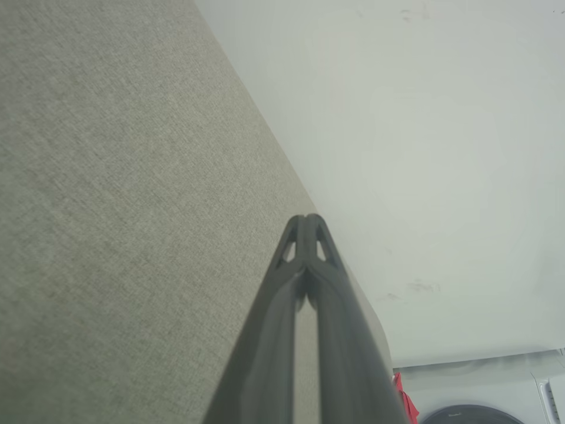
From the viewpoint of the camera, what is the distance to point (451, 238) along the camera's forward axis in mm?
738

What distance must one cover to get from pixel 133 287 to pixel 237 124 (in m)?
0.22

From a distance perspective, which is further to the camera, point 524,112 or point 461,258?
point 461,258

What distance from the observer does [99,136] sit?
18.5 centimetres

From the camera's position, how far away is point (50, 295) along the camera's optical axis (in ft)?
0.47

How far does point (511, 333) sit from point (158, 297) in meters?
1.21

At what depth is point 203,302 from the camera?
0.22 meters

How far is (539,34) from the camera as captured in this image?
0.44 meters

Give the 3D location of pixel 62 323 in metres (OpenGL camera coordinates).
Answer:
(-0.101, -0.051, -0.144)

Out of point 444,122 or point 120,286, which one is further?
point 444,122

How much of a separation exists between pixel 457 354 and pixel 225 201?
119.7cm

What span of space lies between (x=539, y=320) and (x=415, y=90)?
90.4 centimetres

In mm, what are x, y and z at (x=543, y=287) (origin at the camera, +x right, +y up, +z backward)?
(798, -235, -797)

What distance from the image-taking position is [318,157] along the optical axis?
0.65 m

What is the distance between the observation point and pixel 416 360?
1.13 meters

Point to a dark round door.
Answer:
(471,416)

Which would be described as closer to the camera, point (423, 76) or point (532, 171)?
point (423, 76)

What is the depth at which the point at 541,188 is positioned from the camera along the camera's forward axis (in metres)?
0.61
